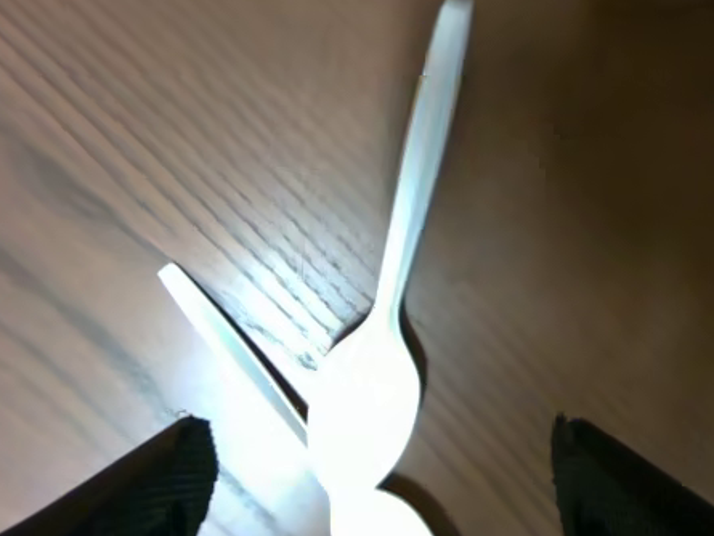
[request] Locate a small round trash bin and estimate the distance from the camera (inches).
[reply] small round trash bin not visible
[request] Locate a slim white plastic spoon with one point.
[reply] column 408, row 214
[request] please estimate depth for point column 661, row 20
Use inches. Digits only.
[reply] 6.0
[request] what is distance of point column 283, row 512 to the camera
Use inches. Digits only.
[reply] 8.4
